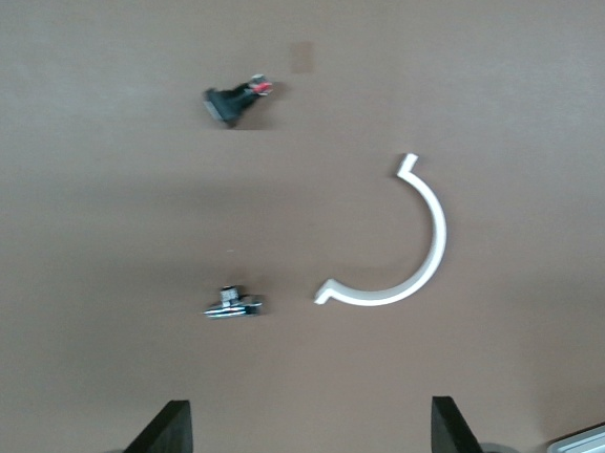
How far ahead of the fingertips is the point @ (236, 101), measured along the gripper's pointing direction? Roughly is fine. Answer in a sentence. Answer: Projected onto the approach axis, the distance from the fingertips to the point @ (236, 101) comes to 253 mm.
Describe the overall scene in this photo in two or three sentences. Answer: A few items lie spread out on a plain brownish-grey surface, seen from above. There is a white curved piece shaped like an arc, a small shiny metallic item, and a small dark item with a red or pink part. Dark gripper fingers show at the bottom edge, and part of a grey object is visible in the bottom right corner.
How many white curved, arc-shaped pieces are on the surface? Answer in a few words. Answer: Just one
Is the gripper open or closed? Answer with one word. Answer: Open
